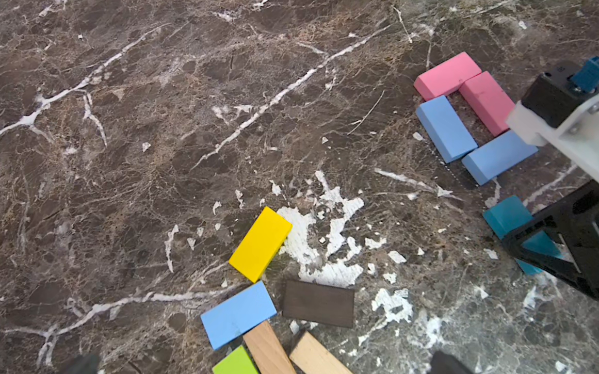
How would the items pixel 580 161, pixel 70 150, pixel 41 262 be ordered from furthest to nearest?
pixel 70 150, pixel 41 262, pixel 580 161

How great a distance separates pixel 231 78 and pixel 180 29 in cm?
9.6

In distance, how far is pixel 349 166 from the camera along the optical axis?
1.178 ft

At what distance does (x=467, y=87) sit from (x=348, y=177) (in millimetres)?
155

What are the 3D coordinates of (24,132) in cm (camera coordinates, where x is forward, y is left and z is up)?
(35.3, 30.7, 5.7)

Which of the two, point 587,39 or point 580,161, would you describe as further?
point 587,39

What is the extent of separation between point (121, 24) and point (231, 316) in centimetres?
35.4

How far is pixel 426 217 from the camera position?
347mm

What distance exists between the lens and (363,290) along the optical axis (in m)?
0.322

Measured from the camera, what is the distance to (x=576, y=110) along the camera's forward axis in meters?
0.246

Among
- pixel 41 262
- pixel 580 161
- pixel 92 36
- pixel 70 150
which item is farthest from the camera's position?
pixel 92 36

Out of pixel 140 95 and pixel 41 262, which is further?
pixel 140 95

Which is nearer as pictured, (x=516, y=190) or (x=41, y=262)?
(x=41, y=262)

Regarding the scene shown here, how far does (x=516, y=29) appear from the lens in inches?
16.66

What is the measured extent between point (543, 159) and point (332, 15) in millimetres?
268

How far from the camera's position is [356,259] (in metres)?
0.330

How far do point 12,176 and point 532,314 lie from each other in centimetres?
51.5

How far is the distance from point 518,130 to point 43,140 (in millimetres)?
449

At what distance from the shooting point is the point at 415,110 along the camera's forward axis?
0.383 meters

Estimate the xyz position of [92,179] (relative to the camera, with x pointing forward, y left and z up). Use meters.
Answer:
(0.340, 0.217, 0.007)

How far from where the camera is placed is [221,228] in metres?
0.331

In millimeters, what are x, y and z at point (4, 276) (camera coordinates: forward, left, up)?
(306, 283, -80)

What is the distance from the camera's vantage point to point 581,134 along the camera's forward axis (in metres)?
0.256
